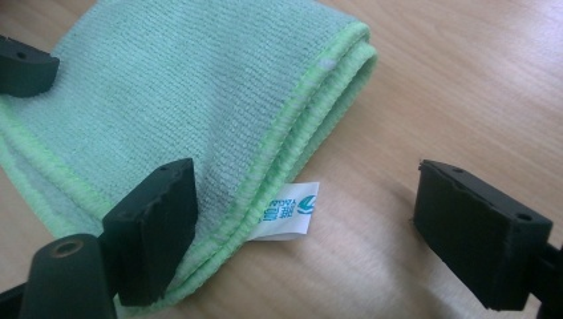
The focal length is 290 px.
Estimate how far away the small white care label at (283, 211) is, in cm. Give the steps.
True size: about 1.3 cm
Opposite edges: (269, 203), (307, 226)
Size in pixels = sqrt((307 - 269)^2 + (226 - 203)^2) = 44 px
Depth = focal length * true size / size in pixels = 290 * 1.3 / 44 = 8.6 cm
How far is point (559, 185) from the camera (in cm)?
10.6
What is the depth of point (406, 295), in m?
0.09
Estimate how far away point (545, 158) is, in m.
0.11
